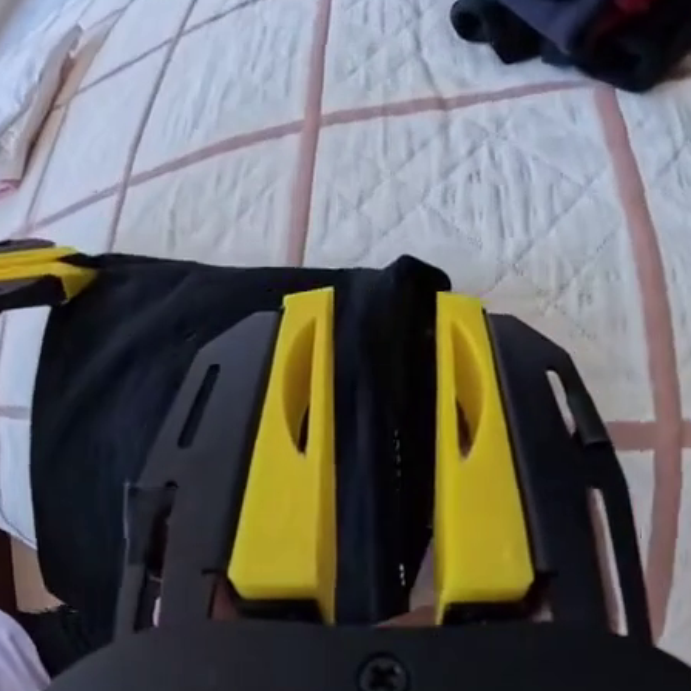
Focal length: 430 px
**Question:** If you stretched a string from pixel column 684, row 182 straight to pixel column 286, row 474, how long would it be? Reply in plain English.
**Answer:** 223 mm or so.

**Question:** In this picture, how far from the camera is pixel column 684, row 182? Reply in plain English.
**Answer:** About 163 mm.

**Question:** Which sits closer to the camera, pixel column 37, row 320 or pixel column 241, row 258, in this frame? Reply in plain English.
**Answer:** Going with pixel column 241, row 258.

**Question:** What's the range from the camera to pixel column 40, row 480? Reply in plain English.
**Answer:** Looks like 296 mm.

